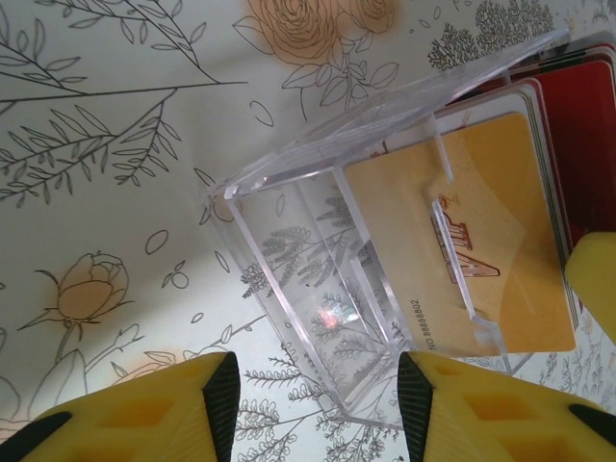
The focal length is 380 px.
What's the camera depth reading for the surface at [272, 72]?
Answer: 13.1 centimeters.
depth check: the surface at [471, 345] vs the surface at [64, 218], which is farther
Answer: The surface at [471, 345].
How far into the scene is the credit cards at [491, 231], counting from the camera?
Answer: 11.3 centimeters.
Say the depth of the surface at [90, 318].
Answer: 10.1 centimeters.
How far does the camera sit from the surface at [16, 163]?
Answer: 9.1 centimeters.
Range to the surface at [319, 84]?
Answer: 14.3 centimeters.
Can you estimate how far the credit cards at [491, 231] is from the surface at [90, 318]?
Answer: 11.8 centimeters.
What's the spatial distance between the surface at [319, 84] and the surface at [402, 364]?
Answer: 10.5 centimeters.
